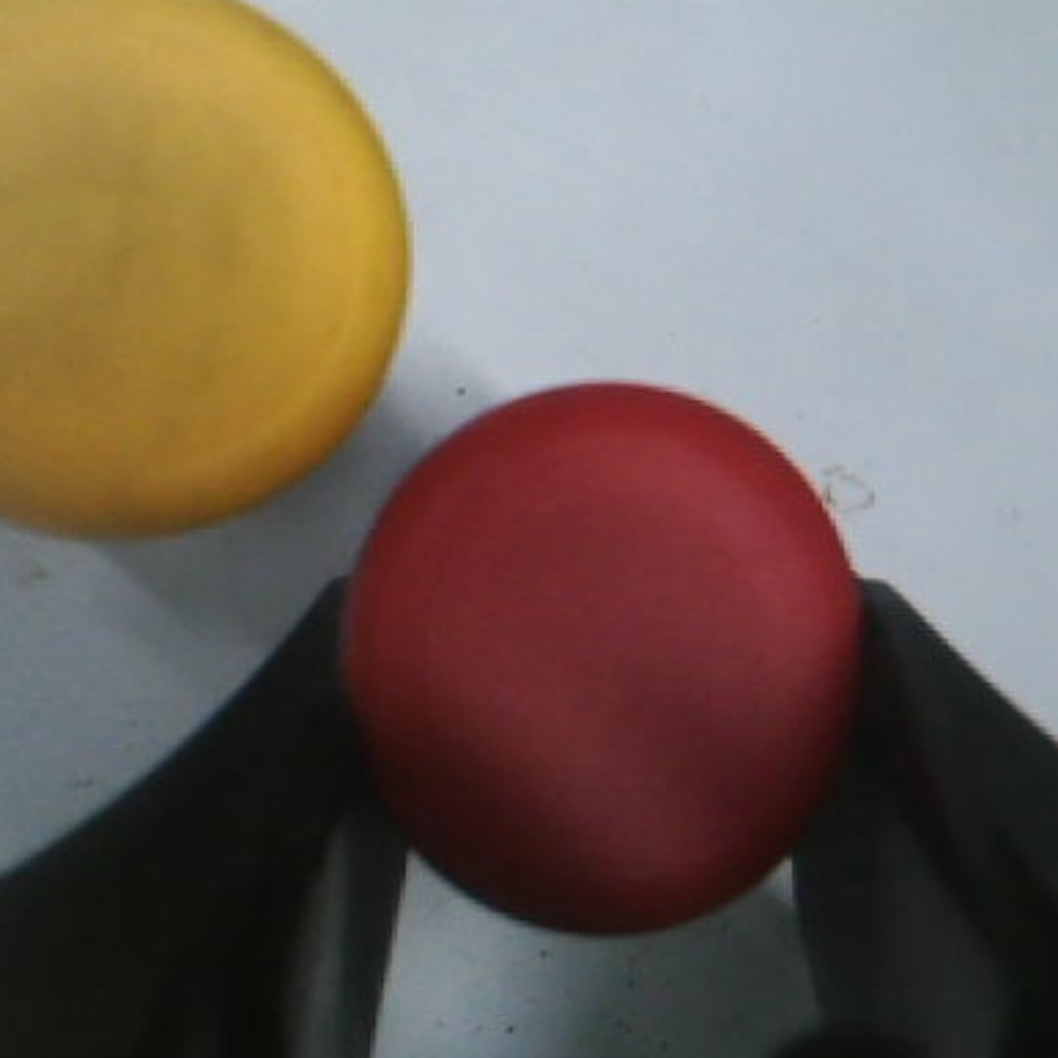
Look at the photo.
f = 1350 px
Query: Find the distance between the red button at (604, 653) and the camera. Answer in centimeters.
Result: About 9.9 centimeters
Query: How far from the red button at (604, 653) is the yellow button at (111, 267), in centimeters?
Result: About 4.4 centimeters
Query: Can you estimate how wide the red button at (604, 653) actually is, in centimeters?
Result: About 3.7 centimeters
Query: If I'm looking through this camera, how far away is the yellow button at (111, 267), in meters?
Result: About 0.089 meters
